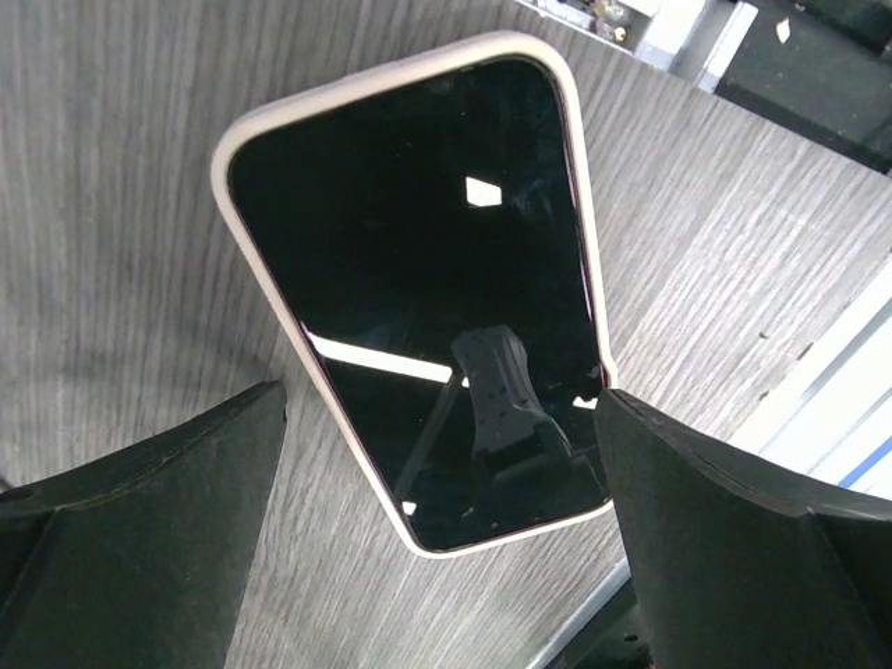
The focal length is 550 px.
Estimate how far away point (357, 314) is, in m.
0.132
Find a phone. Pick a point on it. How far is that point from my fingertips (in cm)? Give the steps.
Where the fingertips would meet: at (437, 400), depth ≈ 14.9 cm
Phone: at (404, 201), depth ≈ 11.8 cm
Ahead = object depth − fingertip depth = 11.8 − 14.9 = -3.1 cm
Right of the fingertips ≈ -0.7 cm
Down from the fingertips ≈ -4.7 cm
Straight-line distance = √(ahead² + right² + down²) = √((-3.1)² + (-0.7)² + (-4.7)²) = 5.7 cm
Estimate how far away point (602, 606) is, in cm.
24.6
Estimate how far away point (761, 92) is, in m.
0.140
